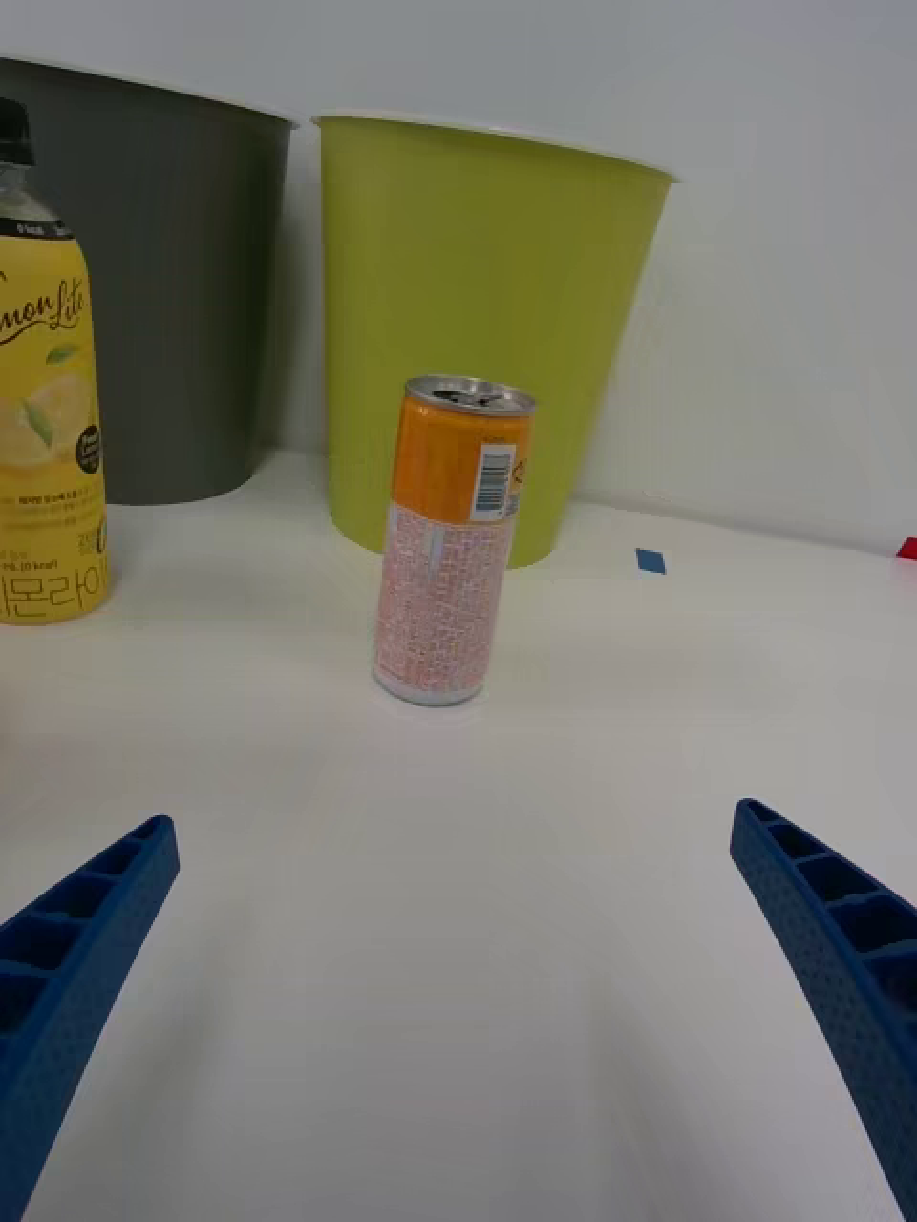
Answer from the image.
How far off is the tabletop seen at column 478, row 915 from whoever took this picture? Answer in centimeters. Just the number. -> 23.7
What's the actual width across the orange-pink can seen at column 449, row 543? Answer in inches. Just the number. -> 2.0
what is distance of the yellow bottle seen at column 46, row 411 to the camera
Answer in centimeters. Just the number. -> 30.2
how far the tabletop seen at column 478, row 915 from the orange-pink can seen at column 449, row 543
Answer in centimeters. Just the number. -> 13.5
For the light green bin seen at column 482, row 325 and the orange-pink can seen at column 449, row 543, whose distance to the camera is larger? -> light green bin
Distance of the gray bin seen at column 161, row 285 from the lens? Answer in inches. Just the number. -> 16.2
